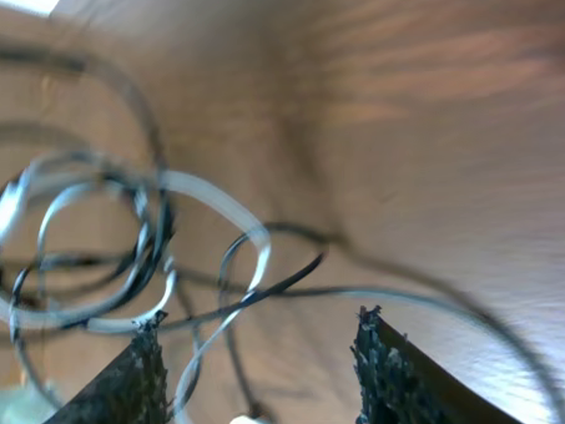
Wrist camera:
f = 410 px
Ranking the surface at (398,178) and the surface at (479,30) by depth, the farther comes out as the surface at (398,178).
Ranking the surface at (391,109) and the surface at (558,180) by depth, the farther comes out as the surface at (391,109).
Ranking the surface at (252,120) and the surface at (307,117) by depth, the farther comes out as the surface at (252,120).
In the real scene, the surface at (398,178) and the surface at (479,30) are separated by 8 centimeters, point to point.
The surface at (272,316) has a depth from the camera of 30 centimeters.
